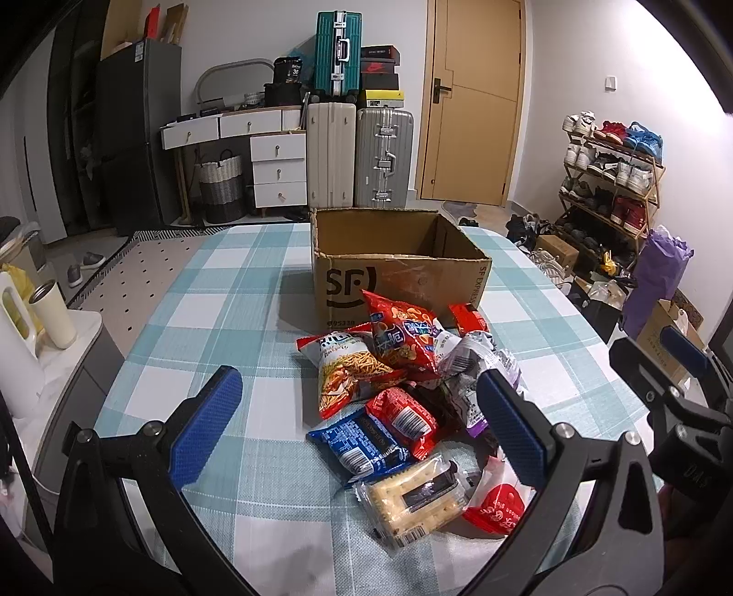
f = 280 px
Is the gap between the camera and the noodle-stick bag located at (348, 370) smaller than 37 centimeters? yep
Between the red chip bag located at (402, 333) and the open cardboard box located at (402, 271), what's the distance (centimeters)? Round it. 10
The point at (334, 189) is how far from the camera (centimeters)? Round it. 217
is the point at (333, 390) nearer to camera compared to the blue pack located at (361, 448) nope
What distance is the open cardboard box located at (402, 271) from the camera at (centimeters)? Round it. 34
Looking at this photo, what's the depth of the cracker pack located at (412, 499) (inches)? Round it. 7
